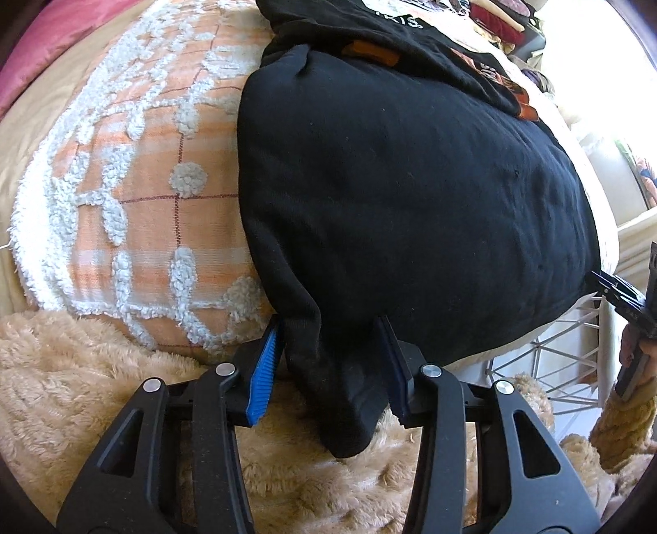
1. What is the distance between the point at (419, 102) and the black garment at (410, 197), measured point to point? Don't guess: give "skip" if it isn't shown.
0.076 m
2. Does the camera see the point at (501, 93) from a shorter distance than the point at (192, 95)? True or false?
false
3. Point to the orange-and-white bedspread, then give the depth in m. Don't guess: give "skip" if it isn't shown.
(136, 189), 0.095 m
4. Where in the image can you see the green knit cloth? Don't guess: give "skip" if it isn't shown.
skip
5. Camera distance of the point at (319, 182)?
0.100 m
